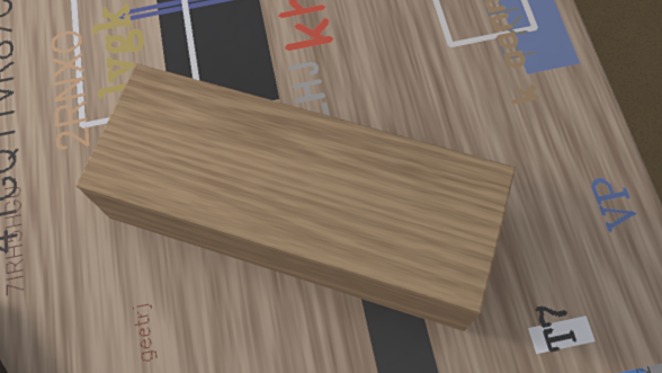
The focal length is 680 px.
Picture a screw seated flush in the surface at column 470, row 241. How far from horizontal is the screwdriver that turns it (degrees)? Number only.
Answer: 90
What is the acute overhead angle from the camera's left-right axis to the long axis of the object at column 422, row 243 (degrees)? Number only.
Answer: 18
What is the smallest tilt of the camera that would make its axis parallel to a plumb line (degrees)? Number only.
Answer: 21
